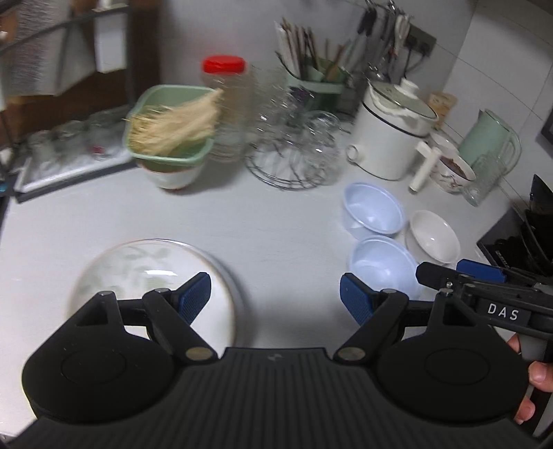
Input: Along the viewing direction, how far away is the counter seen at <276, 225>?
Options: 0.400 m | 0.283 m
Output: 0.400 m
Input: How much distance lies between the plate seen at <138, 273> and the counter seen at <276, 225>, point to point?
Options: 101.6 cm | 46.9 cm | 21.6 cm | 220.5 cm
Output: 21.6 cm
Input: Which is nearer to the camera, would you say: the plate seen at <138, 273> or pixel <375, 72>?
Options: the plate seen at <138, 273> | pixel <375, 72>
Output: the plate seen at <138, 273>
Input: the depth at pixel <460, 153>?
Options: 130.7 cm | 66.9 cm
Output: 66.9 cm
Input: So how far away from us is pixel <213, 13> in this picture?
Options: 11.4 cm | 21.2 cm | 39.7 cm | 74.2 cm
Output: 39.7 cm
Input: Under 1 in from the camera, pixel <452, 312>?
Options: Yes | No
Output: No
